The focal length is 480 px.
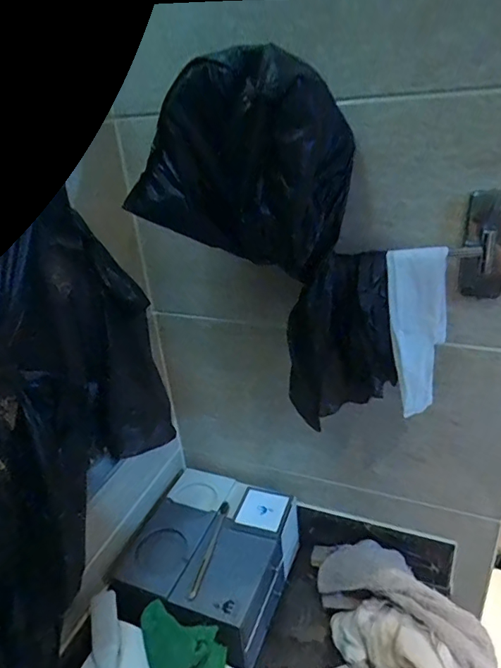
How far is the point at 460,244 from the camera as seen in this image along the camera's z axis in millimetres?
545

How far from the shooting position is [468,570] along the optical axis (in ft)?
2.626

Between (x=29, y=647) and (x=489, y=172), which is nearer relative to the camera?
(x=489, y=172)

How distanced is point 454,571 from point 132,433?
1.940 ft

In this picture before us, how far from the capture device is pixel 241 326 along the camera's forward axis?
71.8 centimetres

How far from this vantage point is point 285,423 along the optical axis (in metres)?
0.801

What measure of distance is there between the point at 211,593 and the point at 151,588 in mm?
89

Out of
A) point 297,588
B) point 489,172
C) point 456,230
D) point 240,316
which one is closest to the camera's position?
point 489,172

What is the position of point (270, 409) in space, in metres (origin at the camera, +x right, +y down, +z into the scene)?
(0.033, 0.126, 0.798)

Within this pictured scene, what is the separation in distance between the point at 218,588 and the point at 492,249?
1.967 ft

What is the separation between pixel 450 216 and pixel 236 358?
1.246ft

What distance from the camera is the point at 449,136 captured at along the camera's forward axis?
0.486m

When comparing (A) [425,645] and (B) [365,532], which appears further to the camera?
(B) [365,532]

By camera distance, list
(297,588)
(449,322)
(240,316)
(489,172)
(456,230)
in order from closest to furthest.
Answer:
(489,172) → (456,230) → (449,322) → (240,316) → (297,588)

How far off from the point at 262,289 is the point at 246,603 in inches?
17.97

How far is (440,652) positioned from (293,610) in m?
0.244

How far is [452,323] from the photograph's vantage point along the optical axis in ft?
1.981

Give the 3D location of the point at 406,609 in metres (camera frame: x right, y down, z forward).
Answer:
(0.230, 0.406, 0.701)

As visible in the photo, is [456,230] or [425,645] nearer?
[456,230]

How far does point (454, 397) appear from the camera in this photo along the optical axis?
672 millimetres

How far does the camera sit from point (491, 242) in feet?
1.691

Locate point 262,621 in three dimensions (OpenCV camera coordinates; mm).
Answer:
(19, 463, 767)

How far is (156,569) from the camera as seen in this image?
0.740 metres
